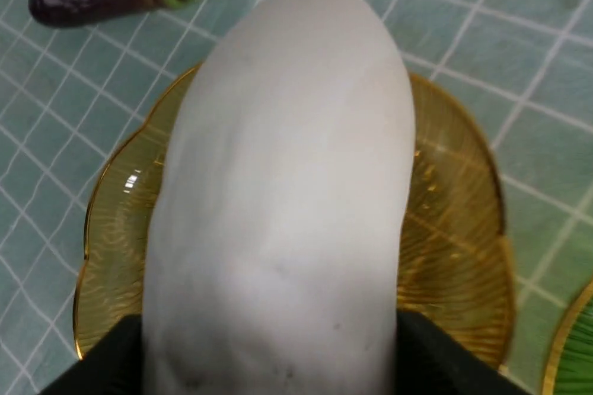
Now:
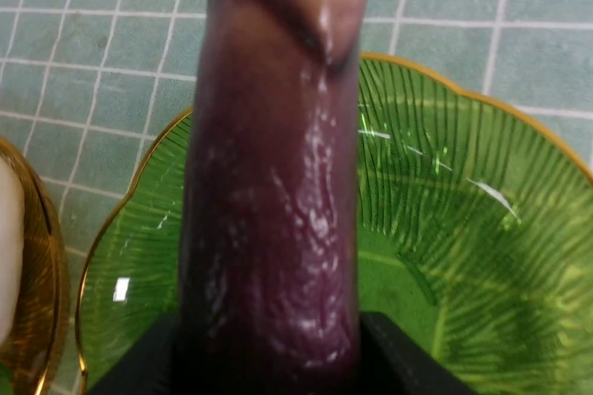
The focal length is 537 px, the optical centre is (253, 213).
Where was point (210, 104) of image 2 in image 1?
moved
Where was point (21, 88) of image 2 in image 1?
[424, 27]
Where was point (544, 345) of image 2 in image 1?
out of view
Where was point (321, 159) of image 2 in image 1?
moved
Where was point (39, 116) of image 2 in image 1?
[447, 69]
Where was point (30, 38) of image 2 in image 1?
out of view
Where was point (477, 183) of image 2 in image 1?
out of view
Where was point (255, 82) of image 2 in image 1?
moved
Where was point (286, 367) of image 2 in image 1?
moved
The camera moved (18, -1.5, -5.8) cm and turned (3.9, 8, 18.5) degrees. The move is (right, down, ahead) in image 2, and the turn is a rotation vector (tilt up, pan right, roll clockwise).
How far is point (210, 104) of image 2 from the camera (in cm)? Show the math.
In image 1: it moved, so can't triangulate
Depth ≈ 8.9 cm
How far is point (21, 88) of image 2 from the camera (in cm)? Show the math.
In image 1: (424, 27)
Lens distortion: small
With the camera's turn undone = (424, 27) rotated by (-3.9, -8, -18.5) degrees = (285, 40)
Disparity in x = 285 - 21 = 264 px
Pixels from centre = 285 - 253 = 32 px
Depth = (focal length * move right - pixels from centre * move ahead) / disparity = (537 * 18 - 32 * (-5.8)) / 264 = (9666 - (-185.6)) / 264 = 9851.6 / 264 = 37.3 cm
